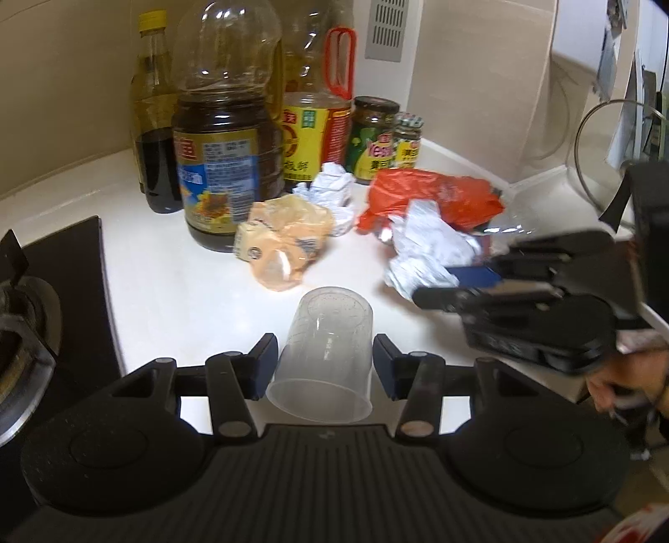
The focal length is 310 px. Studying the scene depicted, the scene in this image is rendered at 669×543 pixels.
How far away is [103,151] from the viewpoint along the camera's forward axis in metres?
0.351

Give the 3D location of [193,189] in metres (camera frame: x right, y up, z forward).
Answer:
(-0.119, 0.066, 0.254)

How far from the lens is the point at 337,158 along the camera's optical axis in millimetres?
389

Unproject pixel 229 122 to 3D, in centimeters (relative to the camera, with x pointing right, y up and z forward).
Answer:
(-7.7, 11.2, 22.0)

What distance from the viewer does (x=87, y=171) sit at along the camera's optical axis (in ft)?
1.136

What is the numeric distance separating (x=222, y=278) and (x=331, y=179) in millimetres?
158

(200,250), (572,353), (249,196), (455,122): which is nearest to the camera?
(572,353)

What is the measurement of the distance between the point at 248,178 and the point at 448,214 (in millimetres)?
198

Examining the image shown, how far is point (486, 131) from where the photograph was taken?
384mm

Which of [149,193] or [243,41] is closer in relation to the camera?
[243,41]

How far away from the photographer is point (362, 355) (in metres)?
0.133

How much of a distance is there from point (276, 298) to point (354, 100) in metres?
0.288

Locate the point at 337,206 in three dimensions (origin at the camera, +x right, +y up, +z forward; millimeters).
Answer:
(12, 61, 327)

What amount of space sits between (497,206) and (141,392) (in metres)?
0.354

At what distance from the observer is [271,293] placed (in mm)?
270

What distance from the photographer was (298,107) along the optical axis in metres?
0.324

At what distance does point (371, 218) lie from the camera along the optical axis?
0.323 m

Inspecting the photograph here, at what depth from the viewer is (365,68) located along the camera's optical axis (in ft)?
1.291

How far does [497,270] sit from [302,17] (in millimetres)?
327

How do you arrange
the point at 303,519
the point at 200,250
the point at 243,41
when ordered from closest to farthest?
1. the point at 303,519
2. the point at 243,41
3. the point at 200,250

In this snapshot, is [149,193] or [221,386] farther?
[149,193]

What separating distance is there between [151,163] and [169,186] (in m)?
0.035

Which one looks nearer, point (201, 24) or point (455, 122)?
point (201, 24)
